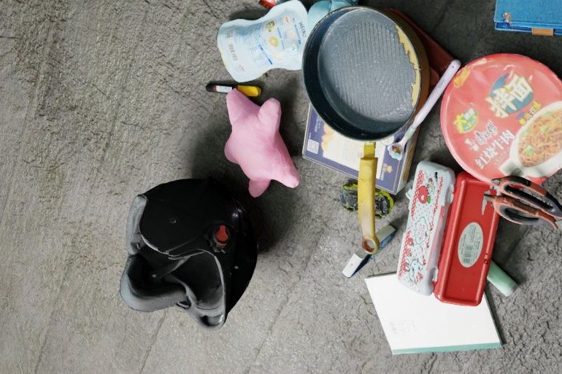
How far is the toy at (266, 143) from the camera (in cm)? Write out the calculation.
Opposite edges: (233, 89), (261, 195)
True size ≈ 19.1 cm
Size in the image = √((261 − 233)² + (195 − 89)²) = 110 px
Focal length ≈ 670 px
Depth = focal length × true size ÷ size in the image = 670 × 19.1 ÷ 110 = 116.3 cm
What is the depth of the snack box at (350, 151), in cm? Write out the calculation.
Opposite edges: (303, 138), (411, 164)
True size ≈ 17.6 cm
Size in the image = √((411 − 303)² + (164 − 138)²) = 111 px
Depth = focal length × true size ÷ size in the image = 670 × 17.6 ÷ 111 = 106.2 cm
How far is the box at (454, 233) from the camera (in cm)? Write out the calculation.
Opposite edges: (464, 172), (442, 302)
True size ≈ 20.0 cm
Size in the image = √((464 − 442)² + (302 − 172)²) = 132 px
Depth = focal length × true size ÷ size in the image = 670 × 20.0 ÷ 132 = 101.5 cm
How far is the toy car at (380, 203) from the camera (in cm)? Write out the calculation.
Opposite edges: (338, 192), (392, 207)
True size ≈ 9.3 cm
Size in the image = √((392 − 338)² + (207 − 192)²) = 56 px
Depth = focal length × true size ÷ size in the image = 670 × 9.3 ÷ 56 = 111.3 cm
